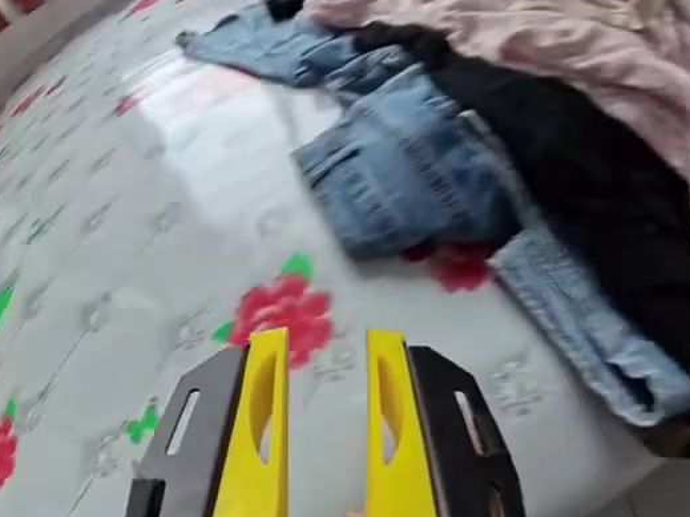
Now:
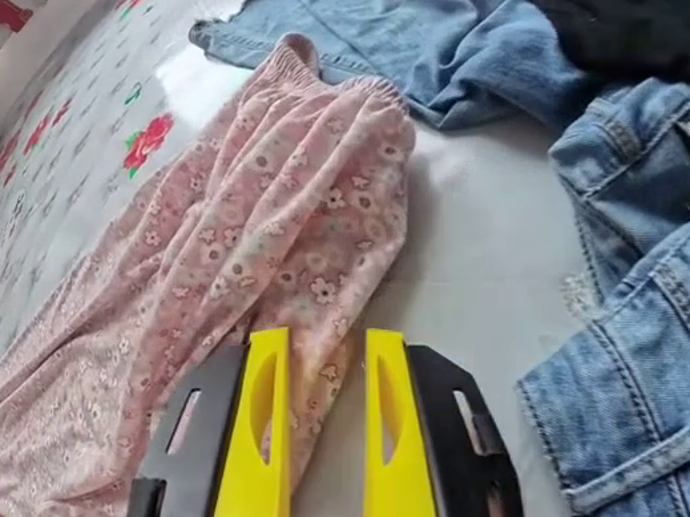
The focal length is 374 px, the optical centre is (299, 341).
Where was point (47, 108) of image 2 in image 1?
[38, 84]
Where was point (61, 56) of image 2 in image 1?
[56, 46]
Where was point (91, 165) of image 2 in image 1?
[85, 115]
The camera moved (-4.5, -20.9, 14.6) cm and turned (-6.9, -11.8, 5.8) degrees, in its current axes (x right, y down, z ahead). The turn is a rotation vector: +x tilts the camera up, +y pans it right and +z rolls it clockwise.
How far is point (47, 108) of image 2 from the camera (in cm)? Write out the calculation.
In image 1: (38, 84)
Lens distortion: too large to triangulate
Depth by eye ≈ 75.9 cm
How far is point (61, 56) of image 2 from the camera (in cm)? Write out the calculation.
In image 1: (56, 46)
Lens distortion: too large to triangulate
Depth by eye ≈ 92.0 cm
